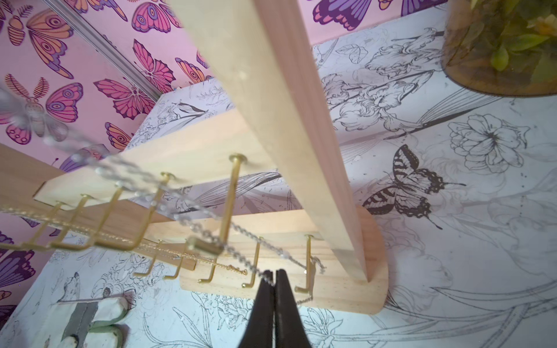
Which is the more distant of the spot at (326,300) and the spot at (417,151)?
A: the spot at (326,300)
B: the spot at (417,151)
=> B
how far is it the spot at (232,325) to the spot at (166,233)
A: 64 mm
B: 119 mm
=> B
At what distance from the camera does the spot at (427,53) appear?
A: 269 mm
B: 811 mm
C: 467 mm
=> A
What's the as-the-crow-flies distance from the spot at (439,224) to the spot at (427,53)?
A: 325 mm
B: 226 mm
C: 157 mm
=> B
Is the spot at (166,233) out past 400 mm from the camera?
A: No
B: Yes
=> A
What distance is the spot at (439,224) from the camera at?
A: 1858 mm
B: 175 mm
C: 384 mm
D: 845 mm
=> B
Say which is nearer to the lens: the spot at (497,300) or the spot at (232,325).
A: the spot at (232,325)
B: the spot at (497,300)
=> B
